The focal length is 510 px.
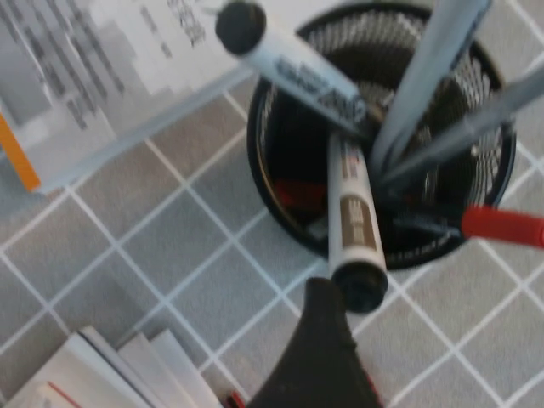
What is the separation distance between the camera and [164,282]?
0.892ft

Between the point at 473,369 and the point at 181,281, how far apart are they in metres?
0.156

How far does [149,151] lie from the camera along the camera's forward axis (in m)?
0.278

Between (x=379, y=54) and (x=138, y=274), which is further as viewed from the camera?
(x=138, y=274)

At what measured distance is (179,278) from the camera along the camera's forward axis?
0.272 m

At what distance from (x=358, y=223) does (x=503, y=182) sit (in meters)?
0.055

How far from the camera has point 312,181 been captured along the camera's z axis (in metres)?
0.244

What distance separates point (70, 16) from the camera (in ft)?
0.849

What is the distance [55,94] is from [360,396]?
24.2 centimetres

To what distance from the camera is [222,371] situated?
268 mm

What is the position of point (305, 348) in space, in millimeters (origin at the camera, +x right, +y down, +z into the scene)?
(6, 21, 78)

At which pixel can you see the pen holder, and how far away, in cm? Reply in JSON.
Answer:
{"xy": [280, 213], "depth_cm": 17.8}

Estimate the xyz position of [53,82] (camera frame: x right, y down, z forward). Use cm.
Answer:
(-10.6, -6.4, 25.8)

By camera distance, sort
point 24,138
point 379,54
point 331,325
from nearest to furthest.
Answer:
point 331,325, point 379,54, point 24,138

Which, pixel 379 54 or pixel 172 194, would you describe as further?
pixel 172 194

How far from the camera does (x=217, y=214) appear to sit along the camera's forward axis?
274 millimetres

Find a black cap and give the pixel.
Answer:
(360, 287)

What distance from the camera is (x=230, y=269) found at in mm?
272

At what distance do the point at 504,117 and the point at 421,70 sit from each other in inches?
1.18
